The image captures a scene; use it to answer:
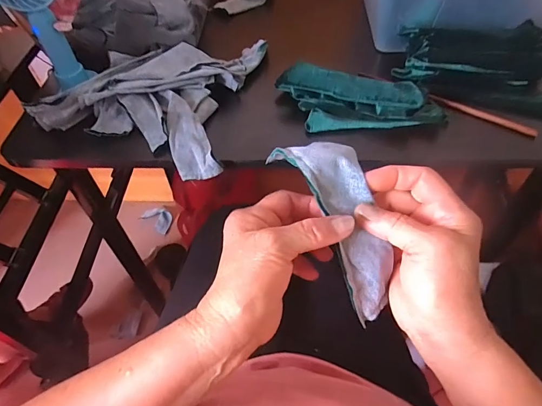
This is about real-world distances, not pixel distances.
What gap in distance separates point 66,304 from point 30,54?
538mm

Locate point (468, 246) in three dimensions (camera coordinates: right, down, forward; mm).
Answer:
(132, 29, 247)

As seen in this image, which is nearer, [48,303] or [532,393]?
[532,393]

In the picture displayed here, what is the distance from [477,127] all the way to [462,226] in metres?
0.28

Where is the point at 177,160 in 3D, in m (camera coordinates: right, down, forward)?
(-0.114, -0.052, 0.451)

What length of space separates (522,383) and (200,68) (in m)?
0.49

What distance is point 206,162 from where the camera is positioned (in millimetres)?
443

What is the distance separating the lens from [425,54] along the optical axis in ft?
1.71

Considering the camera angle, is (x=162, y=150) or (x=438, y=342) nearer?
(x=438, y=342)

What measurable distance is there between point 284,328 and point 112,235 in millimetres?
515

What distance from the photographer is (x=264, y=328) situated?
258 mm

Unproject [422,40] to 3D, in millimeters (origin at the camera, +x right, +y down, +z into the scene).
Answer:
(212, -228, 519)

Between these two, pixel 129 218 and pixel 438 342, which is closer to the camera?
pixel 438 342

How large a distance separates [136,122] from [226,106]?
126mm

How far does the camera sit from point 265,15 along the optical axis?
2.406 feet

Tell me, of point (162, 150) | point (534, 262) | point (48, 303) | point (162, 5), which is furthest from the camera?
point (48, 303)

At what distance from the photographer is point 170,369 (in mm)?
239

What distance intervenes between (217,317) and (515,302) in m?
0.58

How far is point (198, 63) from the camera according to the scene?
51.7 cm

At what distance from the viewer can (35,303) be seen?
1001 millimetres

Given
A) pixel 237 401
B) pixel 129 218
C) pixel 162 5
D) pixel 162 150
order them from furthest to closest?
pixel 129 218 > pixel 162 5 > pixel 162 150 > pixel 237 401

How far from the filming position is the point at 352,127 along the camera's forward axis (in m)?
0.47

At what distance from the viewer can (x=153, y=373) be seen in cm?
23.9
